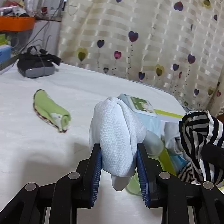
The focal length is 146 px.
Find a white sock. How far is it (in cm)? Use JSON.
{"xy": [116, 135], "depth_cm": 10.6}
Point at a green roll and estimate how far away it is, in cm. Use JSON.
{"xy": [51, 112], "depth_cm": 27.3}
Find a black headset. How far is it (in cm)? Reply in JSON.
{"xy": [35, 66], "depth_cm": 42.6}
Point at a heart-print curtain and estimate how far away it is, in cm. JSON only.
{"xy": [153, 20], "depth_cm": 64.3}
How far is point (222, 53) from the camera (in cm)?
77.6
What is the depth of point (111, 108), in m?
0.110
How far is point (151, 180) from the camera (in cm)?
7.5
